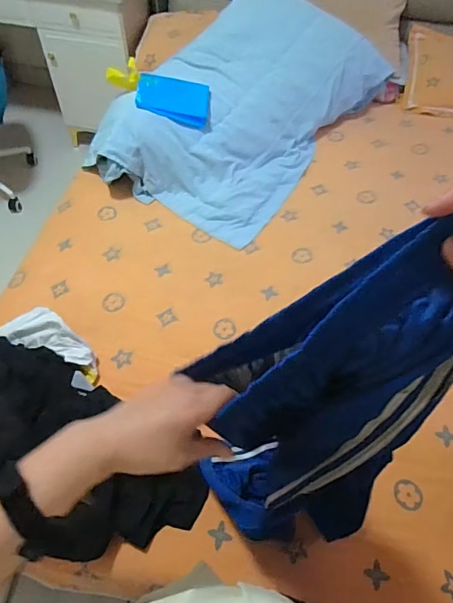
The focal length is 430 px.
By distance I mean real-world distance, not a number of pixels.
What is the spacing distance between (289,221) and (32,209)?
4.657 feet

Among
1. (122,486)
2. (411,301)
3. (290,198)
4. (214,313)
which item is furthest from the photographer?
(290,198)

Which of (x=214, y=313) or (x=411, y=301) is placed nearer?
(x=411, y=301)

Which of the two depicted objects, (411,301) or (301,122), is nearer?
(411,301)

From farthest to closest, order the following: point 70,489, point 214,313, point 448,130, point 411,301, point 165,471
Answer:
point 448,130, point 214,313, point 165,471, point 70,489, point 411,301

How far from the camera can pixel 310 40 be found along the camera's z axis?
1.44 meters

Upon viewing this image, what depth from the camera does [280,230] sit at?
125.7 cm

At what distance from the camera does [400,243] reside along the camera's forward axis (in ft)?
0.98

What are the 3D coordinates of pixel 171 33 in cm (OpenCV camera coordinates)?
(-21.0, -102.4, 170.5)

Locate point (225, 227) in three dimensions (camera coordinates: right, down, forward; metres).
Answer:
(-0.003, -0.210, 1.252)

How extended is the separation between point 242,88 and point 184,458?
1294 mm

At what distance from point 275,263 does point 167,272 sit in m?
0.29

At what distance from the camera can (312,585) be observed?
0.77 meters

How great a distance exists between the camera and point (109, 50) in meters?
1.73

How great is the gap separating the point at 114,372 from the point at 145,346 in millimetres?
95

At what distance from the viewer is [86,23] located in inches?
66.13

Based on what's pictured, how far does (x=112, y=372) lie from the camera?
3.165ft

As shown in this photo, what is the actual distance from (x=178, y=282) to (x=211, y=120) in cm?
53.7

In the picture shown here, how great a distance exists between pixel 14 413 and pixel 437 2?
6.504 ft

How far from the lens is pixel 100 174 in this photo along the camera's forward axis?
1313 millimetres

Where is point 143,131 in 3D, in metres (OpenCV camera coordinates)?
(-0.230, -0.472, 1.230)

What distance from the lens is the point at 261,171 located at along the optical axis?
134.4 cm

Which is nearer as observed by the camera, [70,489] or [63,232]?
[70,489]
